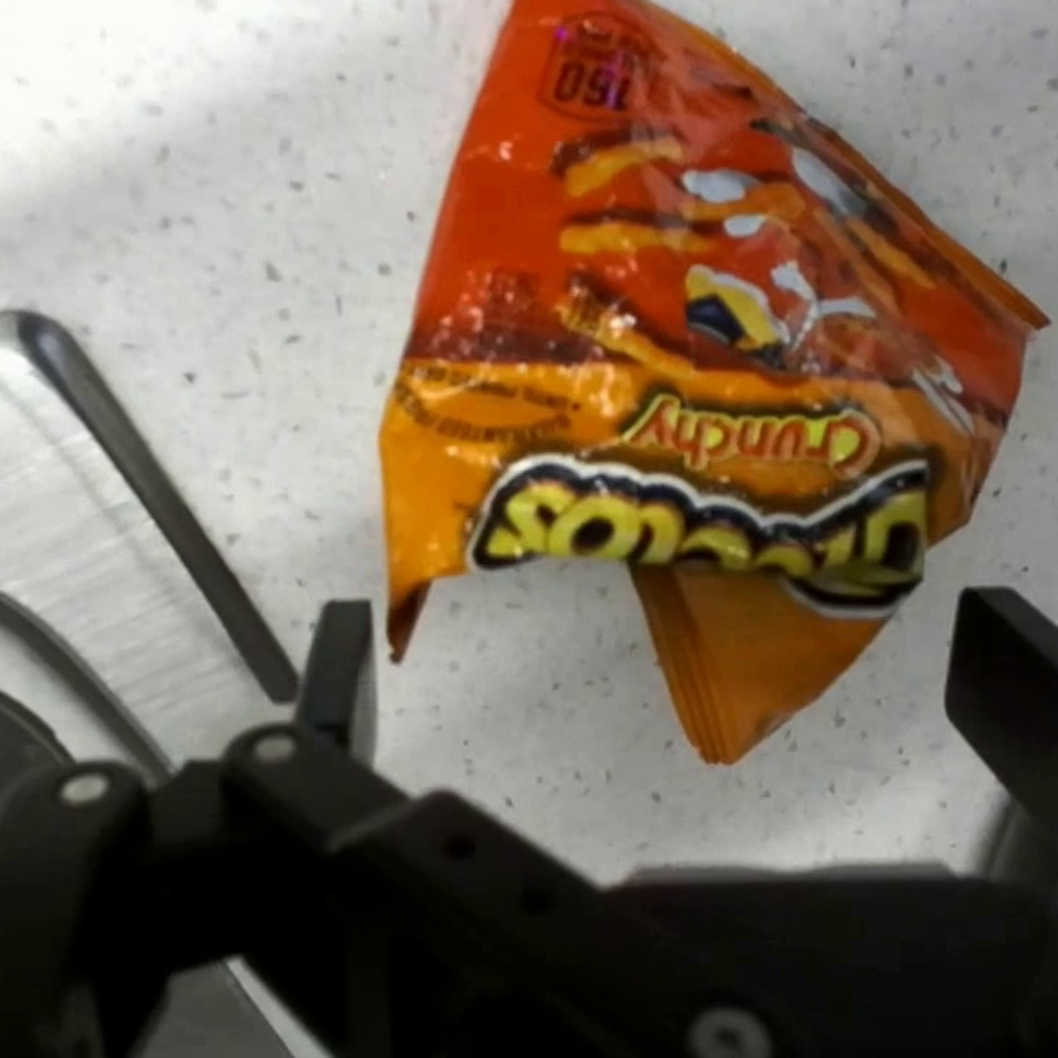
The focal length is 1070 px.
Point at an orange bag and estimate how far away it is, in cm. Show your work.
Position in the image: (710, 372)
Edge pixels: (419, 294), (979, 487)
Span in the image = √((979 - 419)² + (487 - 294)²) = 592 px
True span ≈ 9.0 cm
Depth = focal length × true span / span in the image = 1070 × 9.0 / 592 = 16.3 cm
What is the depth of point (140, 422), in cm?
19.6
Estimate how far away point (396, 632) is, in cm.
16.4
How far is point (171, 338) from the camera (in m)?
0.191
